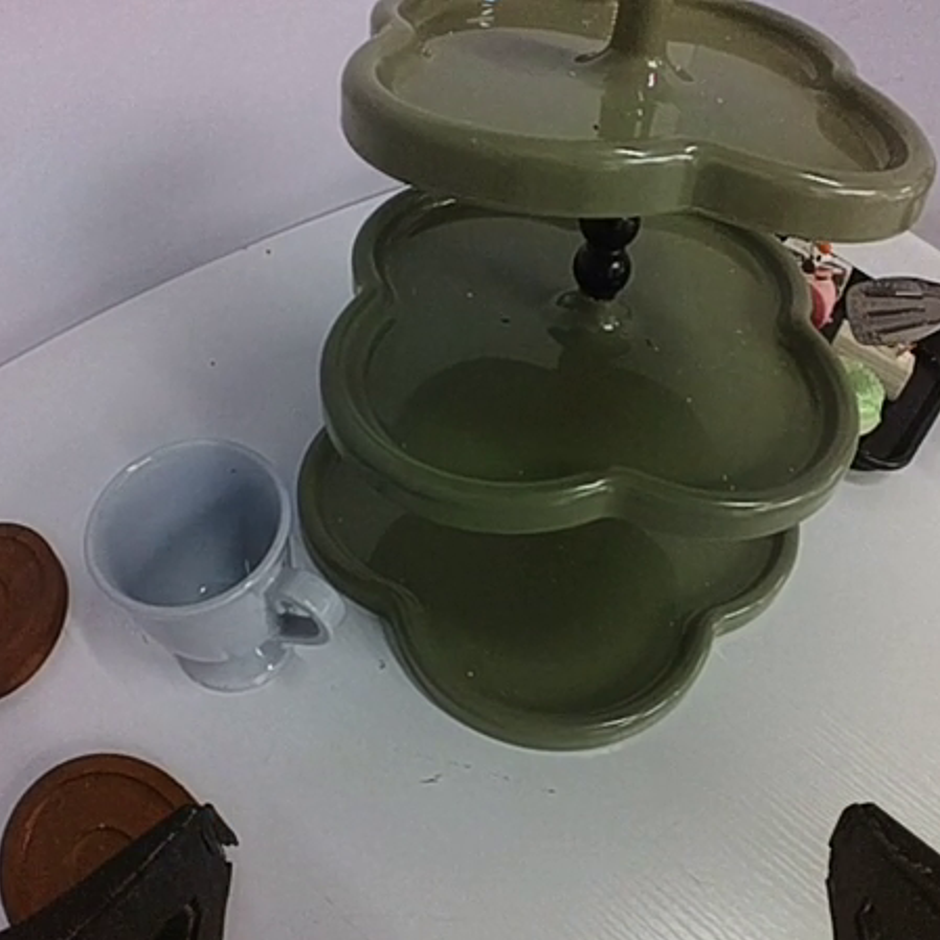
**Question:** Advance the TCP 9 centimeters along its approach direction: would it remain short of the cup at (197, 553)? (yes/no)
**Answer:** yes

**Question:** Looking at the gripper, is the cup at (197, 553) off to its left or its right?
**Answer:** Relative to the end effector, the cup at (197, 553) falls on the left.

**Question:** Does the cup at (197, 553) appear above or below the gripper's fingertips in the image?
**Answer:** In the image, the cup at (197, 553) is above the gripper's fingertips.

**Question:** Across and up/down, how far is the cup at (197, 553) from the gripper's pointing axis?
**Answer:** The in-plane displacement from the gripper axis to the cup at (197, 553) amounts to 15.9 centimeters left and 7.3 centimeters down.

